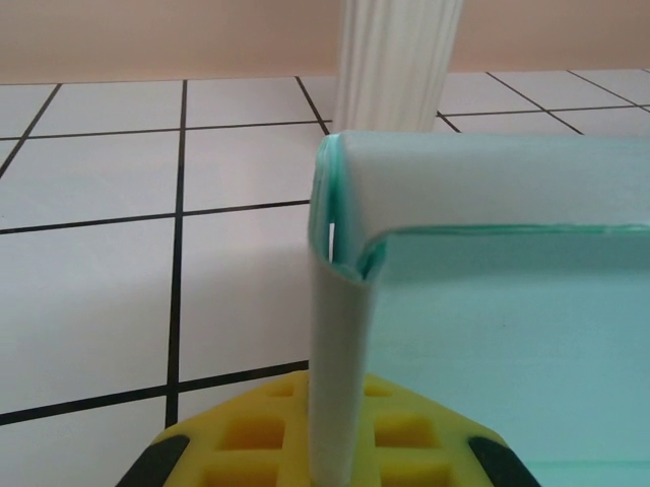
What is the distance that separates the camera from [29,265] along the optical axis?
6.93 inches

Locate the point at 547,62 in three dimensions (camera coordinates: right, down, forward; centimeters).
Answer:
(26.1, -21.3, 46.1)

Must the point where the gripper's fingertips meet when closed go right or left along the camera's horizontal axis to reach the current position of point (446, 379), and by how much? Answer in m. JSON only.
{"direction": "right", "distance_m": 0.028}

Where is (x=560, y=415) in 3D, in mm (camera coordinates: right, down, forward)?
(63, 45, 105)

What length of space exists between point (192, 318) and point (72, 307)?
4.9cm

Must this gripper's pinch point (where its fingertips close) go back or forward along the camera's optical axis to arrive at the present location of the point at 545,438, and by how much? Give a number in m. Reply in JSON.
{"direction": "forward", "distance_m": 0.019}

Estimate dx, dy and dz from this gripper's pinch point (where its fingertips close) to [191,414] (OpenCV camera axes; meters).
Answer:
(-0.044, 0.021, 0.037)

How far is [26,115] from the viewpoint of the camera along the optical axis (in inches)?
11.23

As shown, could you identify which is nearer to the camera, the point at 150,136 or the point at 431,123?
the point at 431,123

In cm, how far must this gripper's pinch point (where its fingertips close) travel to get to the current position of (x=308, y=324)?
6.6

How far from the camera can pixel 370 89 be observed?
0.200 meters

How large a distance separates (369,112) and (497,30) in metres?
0.315

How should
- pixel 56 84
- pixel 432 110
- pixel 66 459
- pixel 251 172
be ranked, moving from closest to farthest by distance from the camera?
pixel 66 459, pixel 432 110, pixel 251 172, pixel 56 84

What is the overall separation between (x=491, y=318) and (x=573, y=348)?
2.5 cm

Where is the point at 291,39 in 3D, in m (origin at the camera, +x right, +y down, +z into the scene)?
(-0.030, -0.200, 0.386)

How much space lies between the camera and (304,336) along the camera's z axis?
155 mm

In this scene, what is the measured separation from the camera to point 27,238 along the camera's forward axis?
188mm

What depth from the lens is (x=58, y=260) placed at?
0.588ft

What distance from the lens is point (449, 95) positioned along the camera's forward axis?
0.356 metres

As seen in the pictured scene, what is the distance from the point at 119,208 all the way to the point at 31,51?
0.808 feet

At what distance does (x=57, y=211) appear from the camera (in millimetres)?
205

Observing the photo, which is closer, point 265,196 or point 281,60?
point 265,196

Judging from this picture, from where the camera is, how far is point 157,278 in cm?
17.4

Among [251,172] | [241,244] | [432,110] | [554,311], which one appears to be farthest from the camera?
[251,172]

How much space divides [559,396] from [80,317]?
6.50 inches

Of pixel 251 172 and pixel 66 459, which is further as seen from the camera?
pixel 251 172

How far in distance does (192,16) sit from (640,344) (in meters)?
0.397
